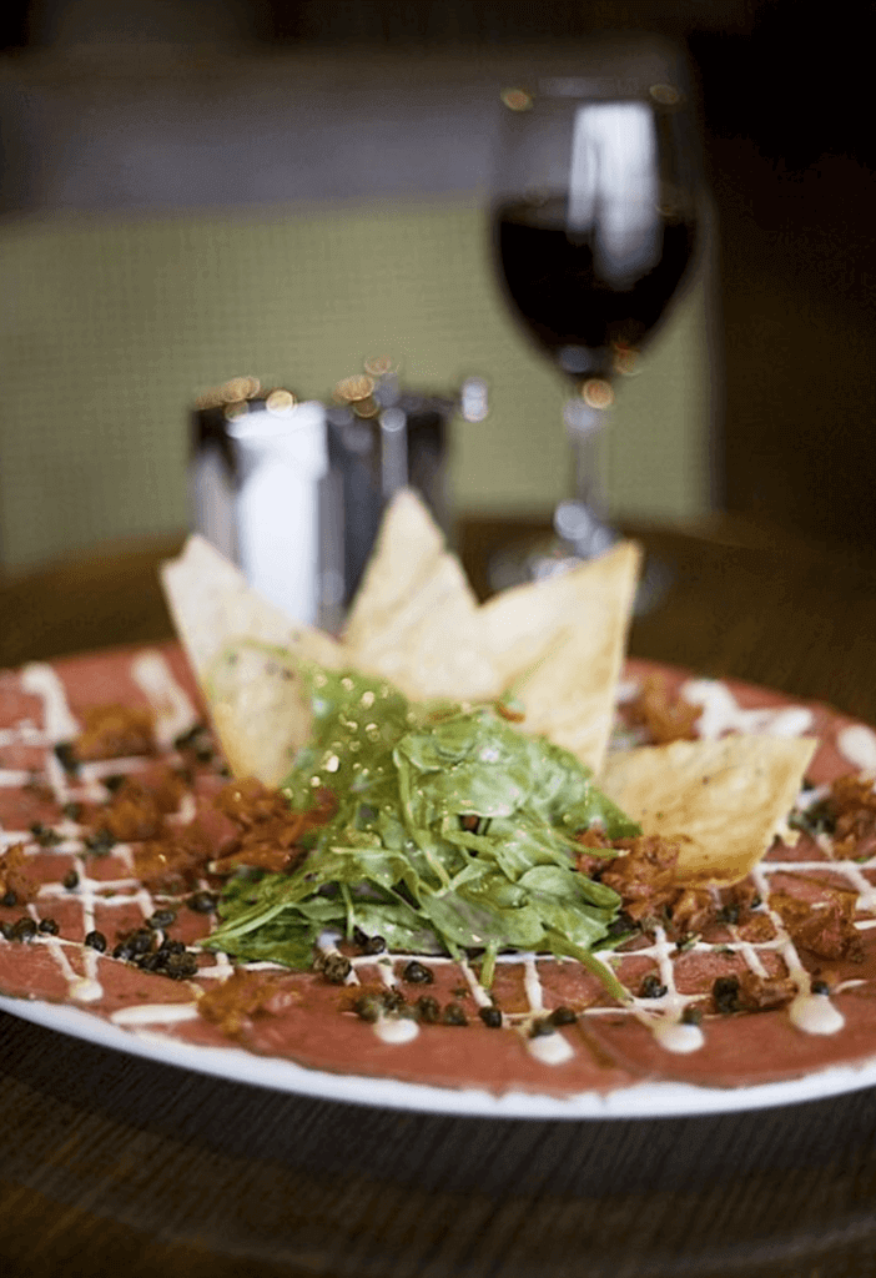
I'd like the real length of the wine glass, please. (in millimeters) close to 186 millimeters
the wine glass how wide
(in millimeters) Probably around 73 millimeters.
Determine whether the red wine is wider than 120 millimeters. No
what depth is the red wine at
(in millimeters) Around 1028 millimeters.
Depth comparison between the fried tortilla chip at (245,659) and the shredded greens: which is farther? The fried tortilla chip is more distant.
